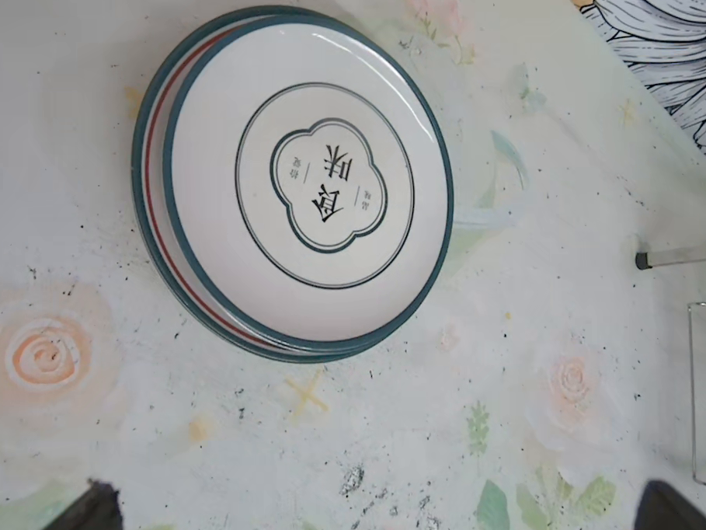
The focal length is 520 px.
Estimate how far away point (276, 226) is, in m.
0.286
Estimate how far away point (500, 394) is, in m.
0.399
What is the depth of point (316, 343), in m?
0.278
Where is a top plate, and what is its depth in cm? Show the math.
Position in the image: (304, 152)
Edges: (195, 65), (420, 299)
Span in pixels = √((420 - 195)² + (299 - 65)²) = 325 px
Actual span ≈ 17.5 cm
Distance = focal length × actual span / span in pixels = 520 × 17.5 / 325 = 28.0 cm
